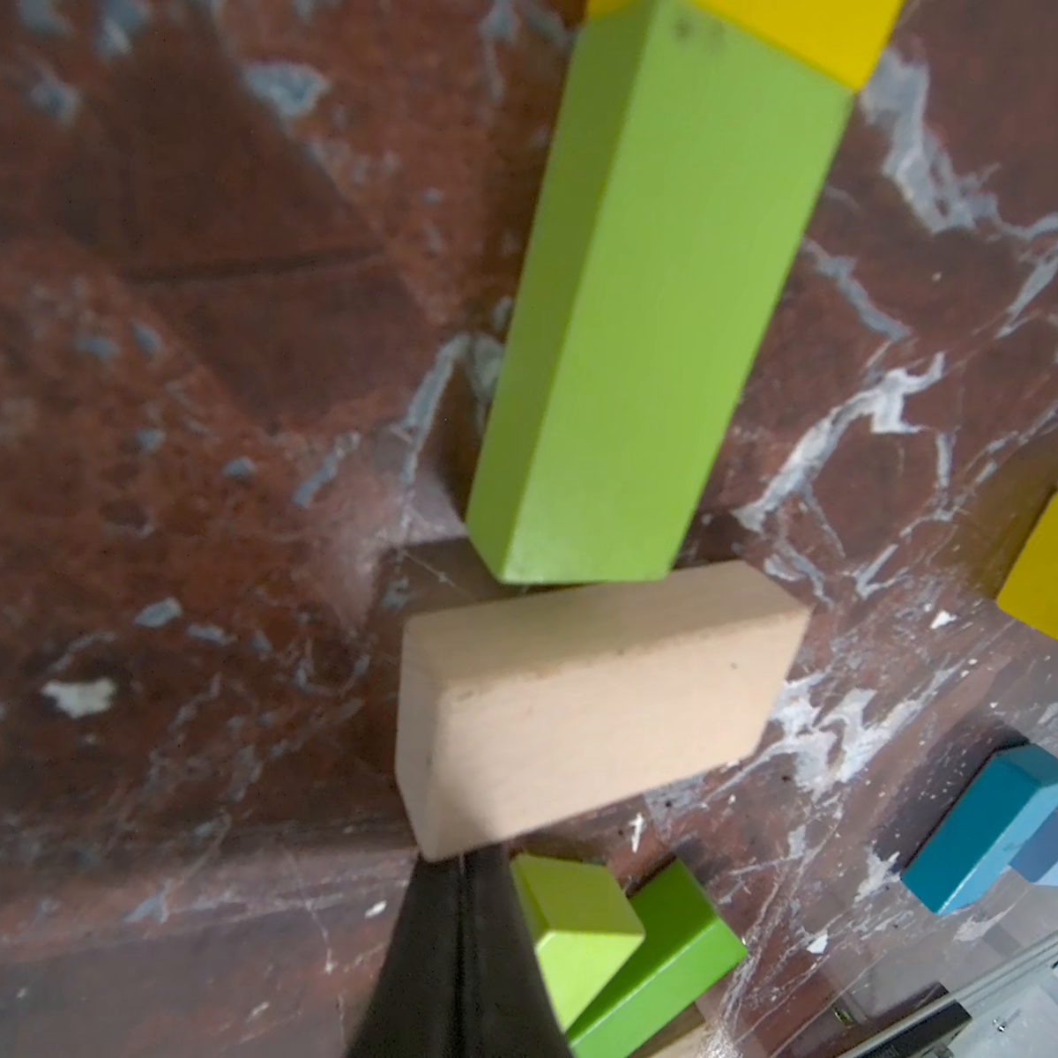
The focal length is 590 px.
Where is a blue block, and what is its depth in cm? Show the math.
Pixel: (1022, 784)
Endpoints: (921, 902), (1048, 754)
Size in pixels = sqrt((1048 - 921)^2 + (902 - 754)^2) = 195 px
True size: about 6.4 cm
Distance = focal length * true size / size in pixels = 590 * 6.4 / 195 = 19.4 cm
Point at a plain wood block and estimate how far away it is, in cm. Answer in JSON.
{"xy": [575, 696], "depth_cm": 7.5}
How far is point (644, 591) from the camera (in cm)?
8.6
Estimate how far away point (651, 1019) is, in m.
0.139
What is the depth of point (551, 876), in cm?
11.4
